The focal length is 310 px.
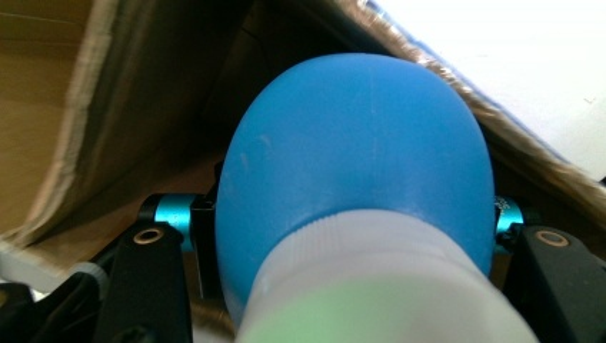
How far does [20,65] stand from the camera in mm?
148

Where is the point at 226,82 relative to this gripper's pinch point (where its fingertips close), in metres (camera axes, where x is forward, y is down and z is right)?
(0.113, -0.071, -0.065)

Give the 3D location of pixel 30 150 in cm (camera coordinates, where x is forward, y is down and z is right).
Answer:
(11.0, -0.7, -9.7)

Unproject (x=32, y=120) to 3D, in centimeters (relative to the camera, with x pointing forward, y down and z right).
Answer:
(12.3, -2.0, -10.8)

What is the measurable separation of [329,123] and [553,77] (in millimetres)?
228

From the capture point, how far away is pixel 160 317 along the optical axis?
59 mm

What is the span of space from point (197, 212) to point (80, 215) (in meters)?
0.041

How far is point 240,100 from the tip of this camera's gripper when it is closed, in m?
0.143

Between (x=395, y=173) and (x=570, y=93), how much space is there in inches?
9.15

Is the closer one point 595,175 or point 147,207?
point 147,207

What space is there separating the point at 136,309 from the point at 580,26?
0.292m

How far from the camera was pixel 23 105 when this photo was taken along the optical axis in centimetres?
12.7

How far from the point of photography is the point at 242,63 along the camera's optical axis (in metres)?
0.221

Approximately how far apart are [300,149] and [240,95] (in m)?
0.164

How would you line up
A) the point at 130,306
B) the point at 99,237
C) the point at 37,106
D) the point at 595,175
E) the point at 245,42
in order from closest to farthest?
the point at 130,306
the point at 99,237
the point at 37,106
the point at 245,42
the point at 595,175

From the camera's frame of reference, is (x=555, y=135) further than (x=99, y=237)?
Yes

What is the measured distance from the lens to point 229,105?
0.758ft

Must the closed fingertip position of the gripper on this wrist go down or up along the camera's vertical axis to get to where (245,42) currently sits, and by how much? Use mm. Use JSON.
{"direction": "up", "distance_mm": 97}

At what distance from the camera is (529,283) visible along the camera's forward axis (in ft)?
0.244

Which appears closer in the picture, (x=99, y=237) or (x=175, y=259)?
(x=175, y=259)

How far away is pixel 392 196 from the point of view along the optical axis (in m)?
0.076

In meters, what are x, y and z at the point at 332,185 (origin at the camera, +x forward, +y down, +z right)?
(0.076, 0.004, 0.008)

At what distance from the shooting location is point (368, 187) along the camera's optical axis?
76 millimetres

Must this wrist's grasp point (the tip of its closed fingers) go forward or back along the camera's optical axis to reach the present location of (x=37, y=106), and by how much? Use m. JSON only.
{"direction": "forward", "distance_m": 0.019}

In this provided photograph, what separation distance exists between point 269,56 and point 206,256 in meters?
0.164

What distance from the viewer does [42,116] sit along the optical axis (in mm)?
128

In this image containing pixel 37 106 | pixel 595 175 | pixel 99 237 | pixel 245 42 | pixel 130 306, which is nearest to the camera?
pixel 130 306
